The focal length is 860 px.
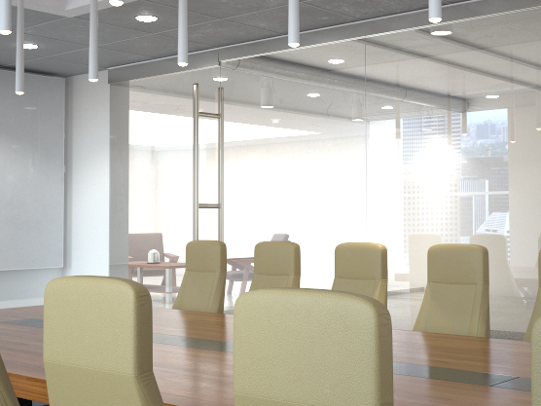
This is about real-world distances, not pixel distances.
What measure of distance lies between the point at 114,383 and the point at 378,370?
906 mm

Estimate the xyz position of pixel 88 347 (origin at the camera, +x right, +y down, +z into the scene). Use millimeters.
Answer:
(-521, 411, 2514)

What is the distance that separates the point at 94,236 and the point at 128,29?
338 cm

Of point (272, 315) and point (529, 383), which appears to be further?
point (529, 383)

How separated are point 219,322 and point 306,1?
10.6ft

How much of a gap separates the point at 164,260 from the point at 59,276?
2085 mm

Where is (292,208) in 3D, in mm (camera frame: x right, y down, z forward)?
(229, 59, 8927)

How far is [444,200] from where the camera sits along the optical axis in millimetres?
7710

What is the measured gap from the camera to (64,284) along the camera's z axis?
2.60 m

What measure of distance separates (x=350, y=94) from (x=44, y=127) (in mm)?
4636

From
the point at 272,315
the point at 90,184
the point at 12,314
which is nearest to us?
the point at 272,315

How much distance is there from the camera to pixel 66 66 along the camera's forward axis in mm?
10905

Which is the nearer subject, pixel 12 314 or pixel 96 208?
pixel 12 314

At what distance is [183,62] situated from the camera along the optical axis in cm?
587

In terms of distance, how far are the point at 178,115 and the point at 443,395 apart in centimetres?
729

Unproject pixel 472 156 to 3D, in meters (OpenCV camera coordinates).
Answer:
(1.78, -0.41, 7.52)

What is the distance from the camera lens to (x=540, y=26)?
710 centimetres

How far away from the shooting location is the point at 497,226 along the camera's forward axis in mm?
7350

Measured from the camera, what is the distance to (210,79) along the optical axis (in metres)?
9.78

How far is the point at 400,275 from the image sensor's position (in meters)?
8.02

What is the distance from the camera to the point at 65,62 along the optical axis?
10.6m

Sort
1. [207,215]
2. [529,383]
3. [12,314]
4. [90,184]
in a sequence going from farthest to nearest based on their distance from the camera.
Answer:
[90,184]
[207,215]
[12,314]
[529,383]

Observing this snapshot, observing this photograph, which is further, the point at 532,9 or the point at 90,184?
the point at 90,184
